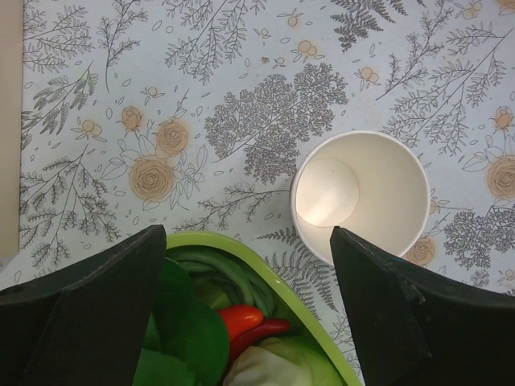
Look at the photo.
To line the gripper up with the paper cup at (362,182), it needs to move 0.098 meters right.
The fingertips would draw level with the paper cup at (362,182) after a forward move of 0.104 meters.
